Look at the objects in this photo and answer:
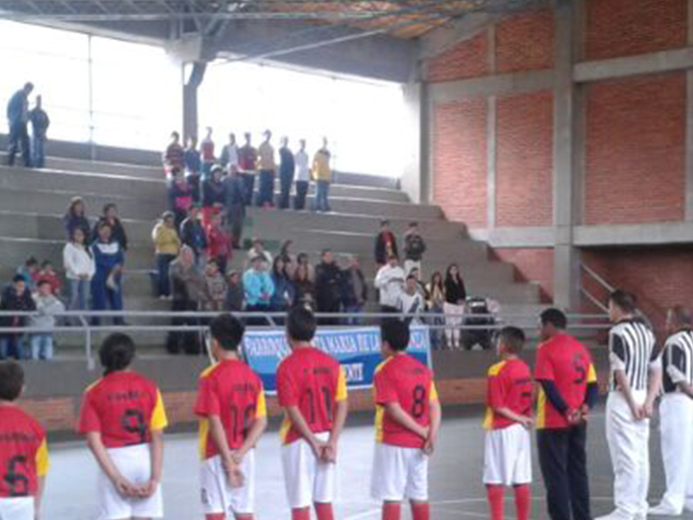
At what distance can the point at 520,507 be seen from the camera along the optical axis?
37.4 ft

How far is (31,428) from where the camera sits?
7.88m

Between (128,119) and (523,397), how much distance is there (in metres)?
25.6

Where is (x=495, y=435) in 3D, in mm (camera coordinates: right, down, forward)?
(1216, 1435, 11209)

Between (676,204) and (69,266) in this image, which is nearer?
(69,266)

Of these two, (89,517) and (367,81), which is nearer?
(89,517)

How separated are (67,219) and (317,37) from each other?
524 inches

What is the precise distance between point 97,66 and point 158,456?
90.2 feet

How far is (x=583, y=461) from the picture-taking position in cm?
1218

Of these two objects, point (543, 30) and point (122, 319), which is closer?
point (122, 319)

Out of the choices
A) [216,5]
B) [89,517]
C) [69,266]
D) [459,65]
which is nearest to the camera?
[89,517]

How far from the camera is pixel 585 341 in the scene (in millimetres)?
35644

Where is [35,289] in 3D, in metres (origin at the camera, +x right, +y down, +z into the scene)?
(-5.21, 0.51, 23.51)

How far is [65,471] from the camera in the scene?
1697 cm

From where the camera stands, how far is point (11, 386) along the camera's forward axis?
7963 mm

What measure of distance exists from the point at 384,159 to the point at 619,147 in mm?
8192

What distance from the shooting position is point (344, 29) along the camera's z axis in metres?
37.4

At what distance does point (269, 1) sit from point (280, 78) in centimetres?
657

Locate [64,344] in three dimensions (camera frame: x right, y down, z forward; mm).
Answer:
(-4933, 1494, 24432)

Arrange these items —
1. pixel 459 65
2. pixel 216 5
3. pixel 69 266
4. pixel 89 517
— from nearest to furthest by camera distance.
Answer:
1. pixel 89 517
2. pixel 69 266
3. pixel 216 5
4. pixel 459 65

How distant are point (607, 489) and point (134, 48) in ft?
75.5

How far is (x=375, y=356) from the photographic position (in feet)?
85.3

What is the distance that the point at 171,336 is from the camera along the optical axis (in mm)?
25765
